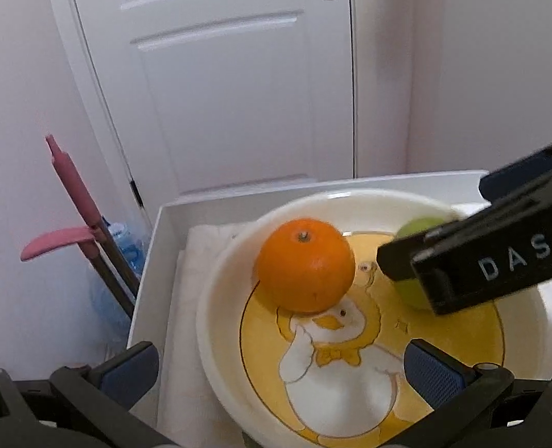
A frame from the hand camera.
> Find the real distance, not the image one, between point (335, 97) and point (134, 195).
747mm
> Give me the depth of point (335, 97).
1123mm
> Is the gap between the camera and point (301, 438) smaller than 300mm? True or false?
True
> What's the camera depth reading for point (528, 245)?
91mm
